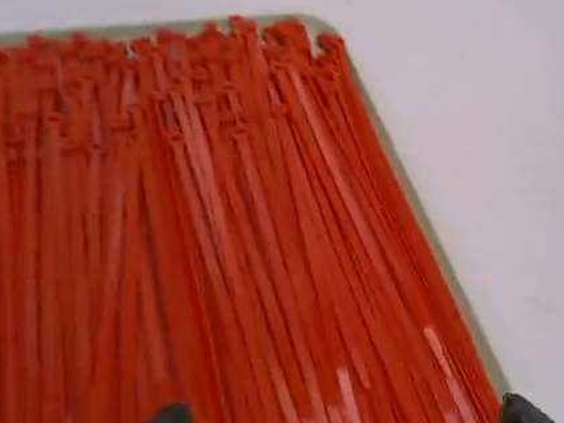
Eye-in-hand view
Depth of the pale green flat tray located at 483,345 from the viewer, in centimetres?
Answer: Approx. 25.2 centimetres.
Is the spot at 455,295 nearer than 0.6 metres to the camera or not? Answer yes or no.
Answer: Yes.
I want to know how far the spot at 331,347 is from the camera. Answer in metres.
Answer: Approx. 0.249 metres.
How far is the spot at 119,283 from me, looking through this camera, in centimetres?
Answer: Approx. 26.2 centimetres.
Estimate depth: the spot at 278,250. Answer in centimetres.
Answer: Approx. 27.6 centimetres.
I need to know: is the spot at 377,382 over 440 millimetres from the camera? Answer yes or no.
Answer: No.
